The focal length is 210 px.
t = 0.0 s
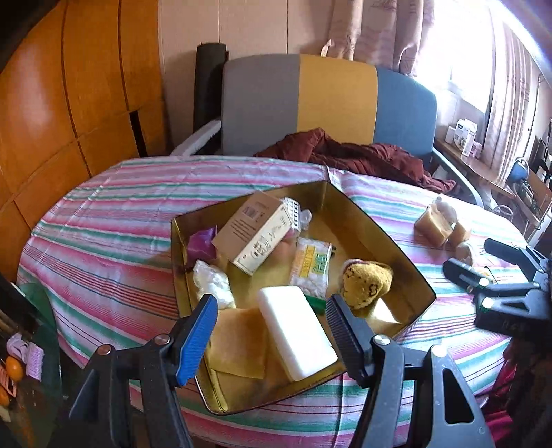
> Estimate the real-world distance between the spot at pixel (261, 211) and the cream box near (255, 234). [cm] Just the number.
3.3
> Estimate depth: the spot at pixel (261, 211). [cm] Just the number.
26.5
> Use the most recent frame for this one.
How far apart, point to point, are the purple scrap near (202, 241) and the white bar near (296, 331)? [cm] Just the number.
17.8
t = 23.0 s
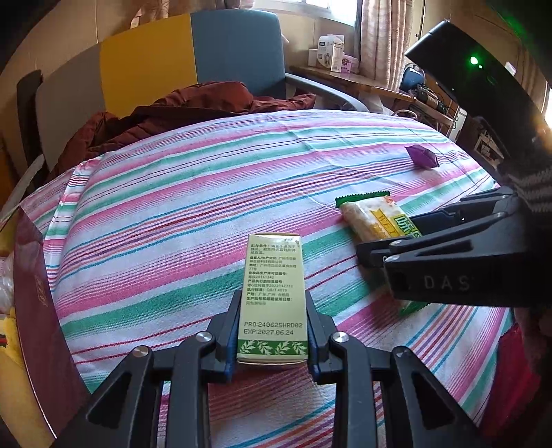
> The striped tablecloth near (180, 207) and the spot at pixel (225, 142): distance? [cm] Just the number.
12.9
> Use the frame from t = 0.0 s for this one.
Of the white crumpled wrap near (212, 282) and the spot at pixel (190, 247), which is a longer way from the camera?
spot at pixel (190, 247)
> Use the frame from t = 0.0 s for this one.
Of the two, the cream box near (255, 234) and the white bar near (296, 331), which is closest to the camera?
white bar
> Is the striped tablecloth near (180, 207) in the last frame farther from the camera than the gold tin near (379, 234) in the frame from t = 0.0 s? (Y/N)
N
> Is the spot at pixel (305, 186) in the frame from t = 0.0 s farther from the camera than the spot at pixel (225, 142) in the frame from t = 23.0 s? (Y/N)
Y
